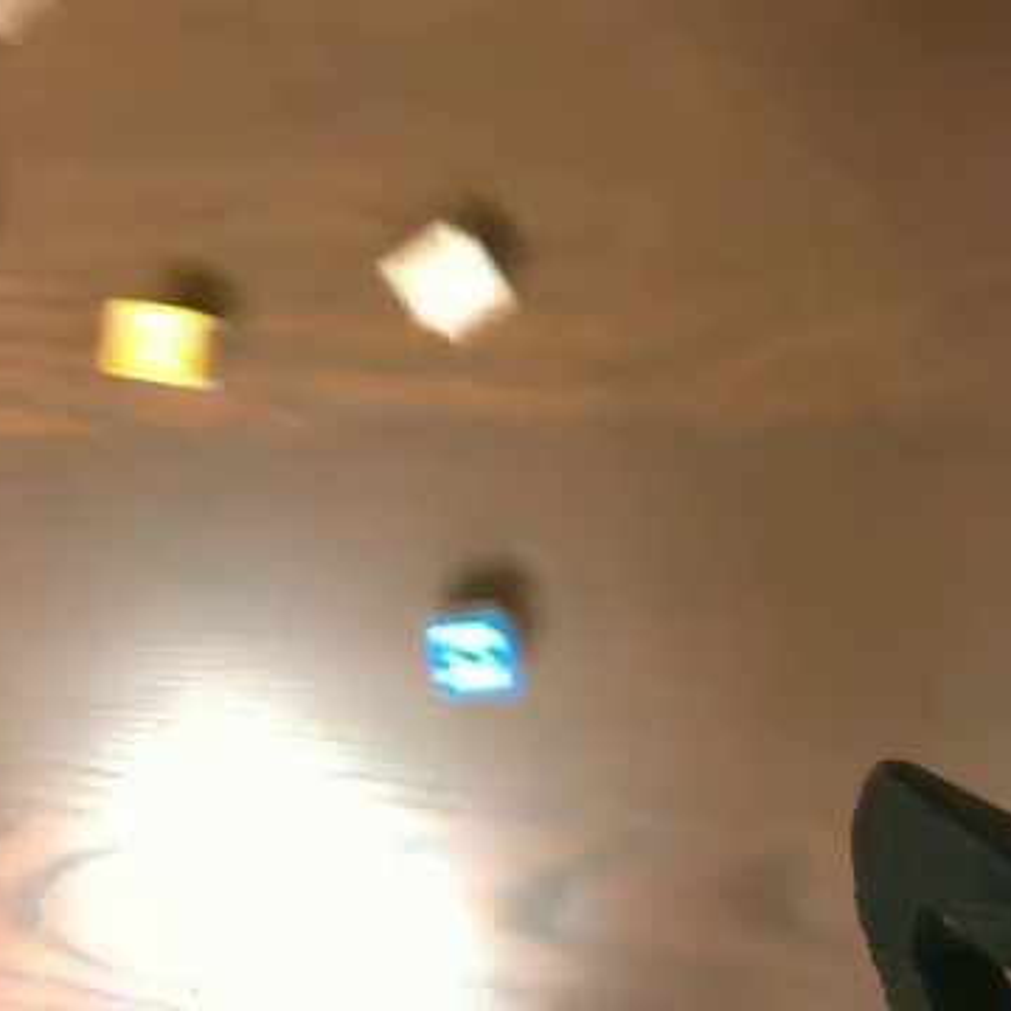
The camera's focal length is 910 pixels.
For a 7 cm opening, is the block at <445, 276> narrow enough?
yes

